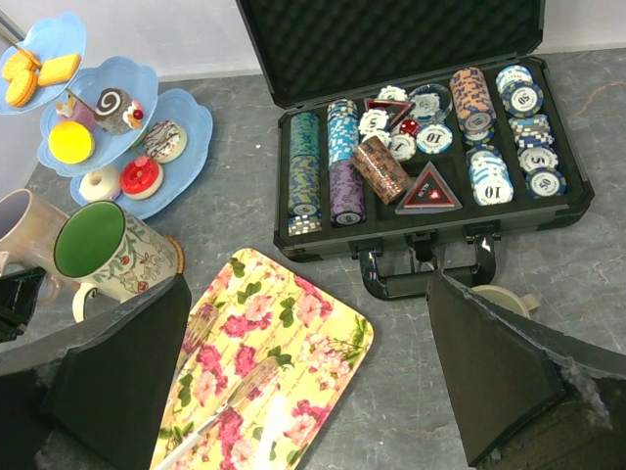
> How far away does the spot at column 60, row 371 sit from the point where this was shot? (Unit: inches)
2.9
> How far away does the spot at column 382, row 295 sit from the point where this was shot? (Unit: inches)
18.1
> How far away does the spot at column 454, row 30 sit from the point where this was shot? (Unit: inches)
19.6
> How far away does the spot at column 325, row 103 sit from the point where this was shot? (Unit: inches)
21.9
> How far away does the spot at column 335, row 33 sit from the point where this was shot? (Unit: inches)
20.1
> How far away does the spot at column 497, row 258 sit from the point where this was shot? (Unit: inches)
18.0
